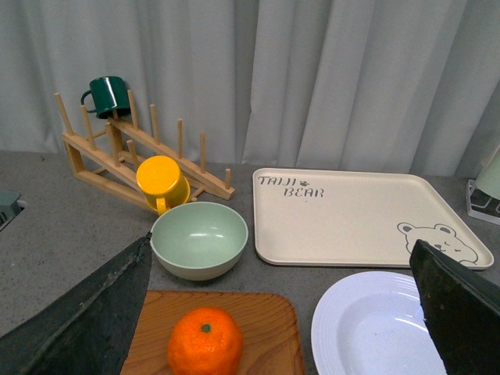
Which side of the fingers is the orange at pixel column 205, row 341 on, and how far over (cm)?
5.1 cm to the left

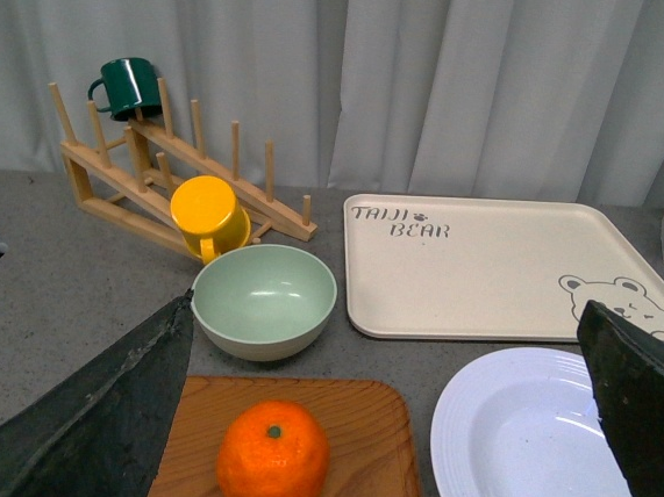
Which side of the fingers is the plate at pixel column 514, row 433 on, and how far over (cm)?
13.7 cm to the right

